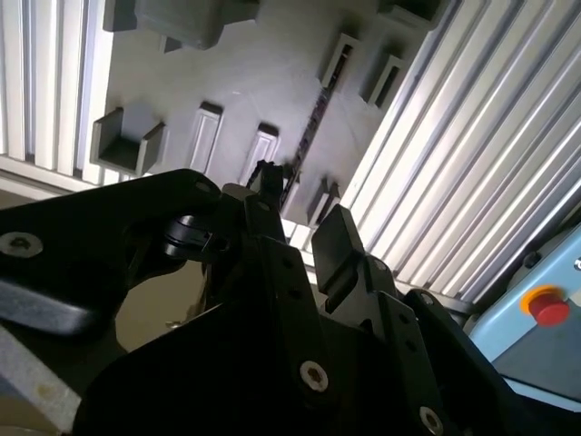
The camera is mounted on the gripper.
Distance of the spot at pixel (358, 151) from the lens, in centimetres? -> 29.4 centimetres
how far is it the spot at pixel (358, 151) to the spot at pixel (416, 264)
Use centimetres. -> 14.4 centimetres
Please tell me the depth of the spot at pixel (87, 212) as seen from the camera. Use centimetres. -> 7.8 centimetres
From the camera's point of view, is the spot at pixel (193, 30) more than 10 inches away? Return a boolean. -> false
